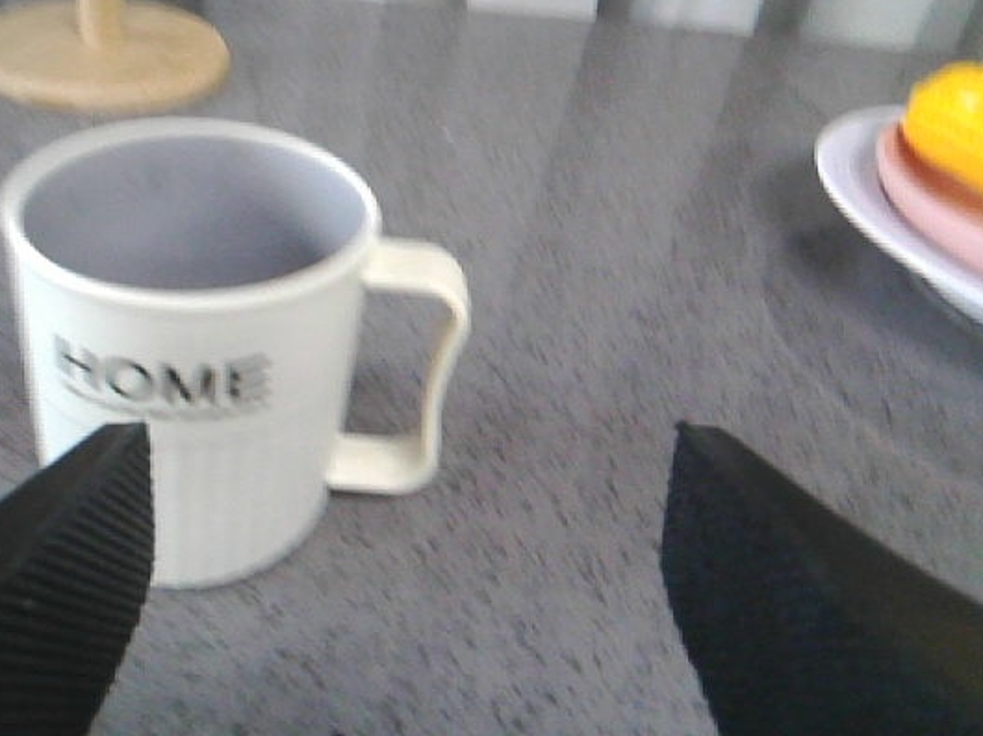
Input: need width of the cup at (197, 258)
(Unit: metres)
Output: Best guess: 0.104 m.
